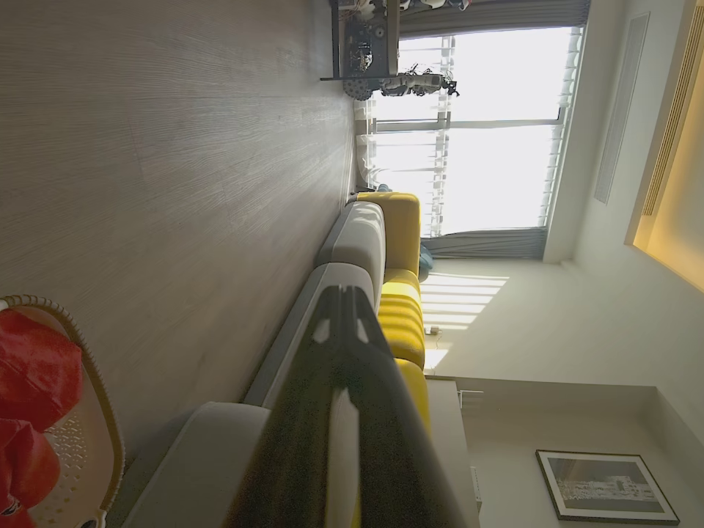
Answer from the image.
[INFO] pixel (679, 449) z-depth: 7.4ft.
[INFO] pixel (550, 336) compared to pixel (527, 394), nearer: Pixel (527, 394).
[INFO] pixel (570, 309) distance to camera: 11.2ft.
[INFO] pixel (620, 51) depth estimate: 11.1ft.
